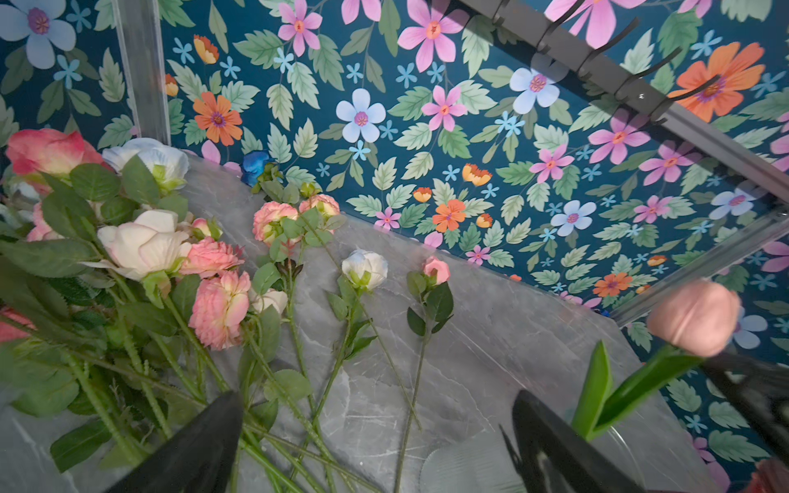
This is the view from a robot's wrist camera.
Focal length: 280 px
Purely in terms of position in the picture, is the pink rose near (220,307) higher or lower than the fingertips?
The pink rose near (220,307) is higher in the picture.
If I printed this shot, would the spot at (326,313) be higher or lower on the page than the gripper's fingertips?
The spot at (326,313) is higher in the shot.
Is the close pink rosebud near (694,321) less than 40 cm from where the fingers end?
yes
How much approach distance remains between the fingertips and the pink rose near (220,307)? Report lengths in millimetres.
Close to 157 mm.
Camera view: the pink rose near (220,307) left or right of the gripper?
The pink rose near (220,307)? left.
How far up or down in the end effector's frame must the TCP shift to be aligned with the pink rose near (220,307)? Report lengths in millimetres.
You'd move 84 mm down.
